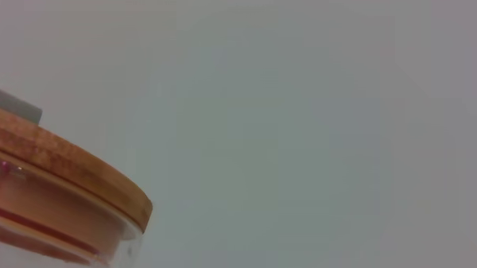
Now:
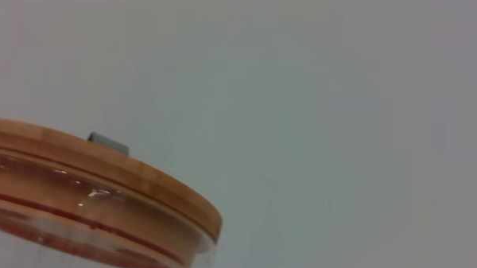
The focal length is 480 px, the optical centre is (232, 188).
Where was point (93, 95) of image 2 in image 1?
[29, 55]
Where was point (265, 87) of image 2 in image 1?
[223, 58]
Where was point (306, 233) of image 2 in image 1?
[258, 221]
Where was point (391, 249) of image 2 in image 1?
[349, 242]
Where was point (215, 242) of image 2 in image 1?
[141, 231]
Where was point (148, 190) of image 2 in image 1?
[44, 162]
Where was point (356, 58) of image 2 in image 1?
[324, 31]
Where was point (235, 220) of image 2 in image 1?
[181, 204]
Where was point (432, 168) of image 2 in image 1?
[398, 155]
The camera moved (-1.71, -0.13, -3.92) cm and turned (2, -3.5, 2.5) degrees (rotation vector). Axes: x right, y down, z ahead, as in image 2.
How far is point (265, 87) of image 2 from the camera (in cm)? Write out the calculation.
In image 1: (223, 58)
Lens distortion: small
With the camera's turn undone = (223, 58) rotated by (-2, 3.5, -2.5) degrees = (247, 76)
Disparity in x = 247 − 265 = -18 px
Pixels from centre = 247 − 232 = 15 px
Depth = (focal length × move right − pixels from centre × move ahead) / disparity = (480 × (-1.71) − 15 × (-3.92)) / (-18) = (-820.8 − (-58.8)) / (-18) = -762 / (-18) = 42.3 cm
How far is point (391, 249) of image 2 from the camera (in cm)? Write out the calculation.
In image 1: (349, 242)
Lens distortion: small
With the camera's turn undone = (349, 242) rotated by (-2, 3.5, -2.5) degrees = (384, 254)
Disparity in x = 384 − 391 = -7 px, too small to triangulate
Depth ≈ 36.1 cm
